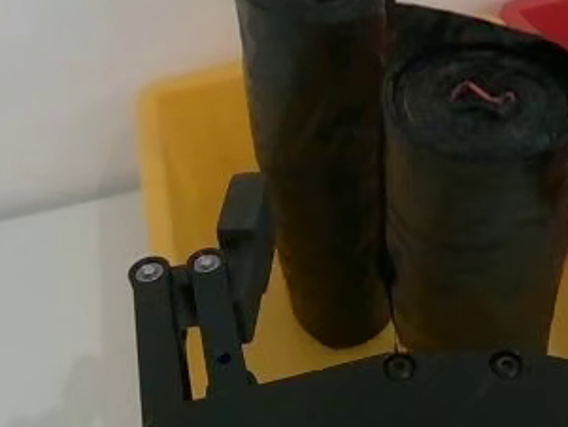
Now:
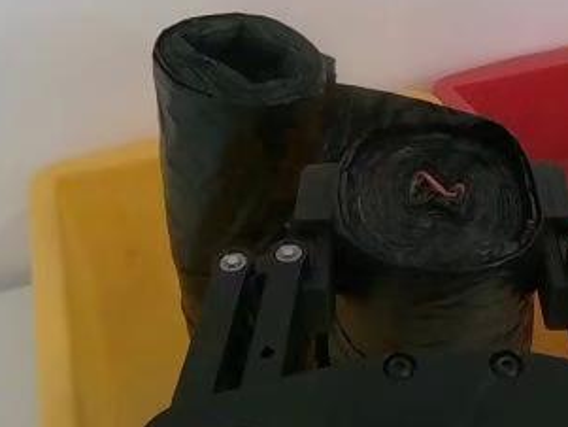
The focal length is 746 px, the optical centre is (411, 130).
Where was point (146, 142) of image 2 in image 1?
[235, 60]
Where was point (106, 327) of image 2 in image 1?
[203, 226]
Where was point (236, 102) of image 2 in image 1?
[305, 20]
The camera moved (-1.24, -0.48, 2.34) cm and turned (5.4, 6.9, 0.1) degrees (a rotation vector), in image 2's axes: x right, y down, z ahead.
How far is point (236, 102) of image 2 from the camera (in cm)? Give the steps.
Match in image 1: (305, 20)
Lens distortion: small
Without the rotation = (305, 20) rotated by (-5.4, -6.9, -0.1) degrees = (213, 90)
Disparity in x = 213 − 236 = -23 px
Pixels from centre = 213 − 411 = -198 px
Depth = (focal length × move right − pixels from centre × move ahead) ÷ disparity = (746 × (-1.24) − (-198) × 2.34) ÷ (-23) = (-925.04 − (-463.32)) ÷ (-23) = -461.72 ÷ (-23) = 20.1 cm
